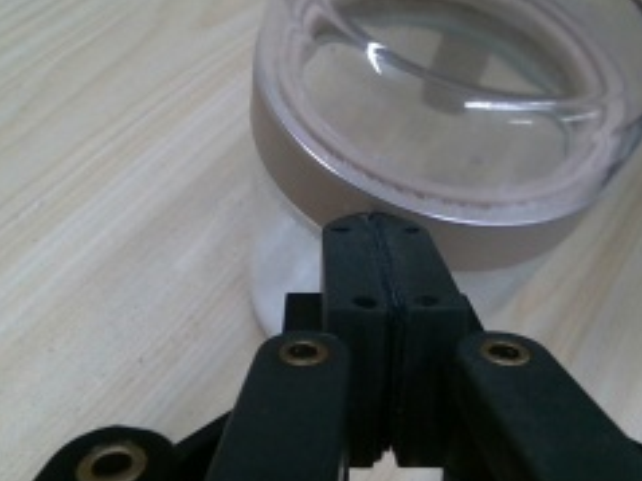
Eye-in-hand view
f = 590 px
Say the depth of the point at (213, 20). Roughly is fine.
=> 27 cm
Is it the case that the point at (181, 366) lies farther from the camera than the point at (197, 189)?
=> no
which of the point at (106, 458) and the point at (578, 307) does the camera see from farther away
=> the point at (578, 307)
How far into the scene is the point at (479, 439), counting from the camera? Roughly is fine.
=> 7 cm
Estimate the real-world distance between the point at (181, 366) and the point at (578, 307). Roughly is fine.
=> 14 cm
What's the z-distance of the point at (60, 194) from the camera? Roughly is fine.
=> 21 cm
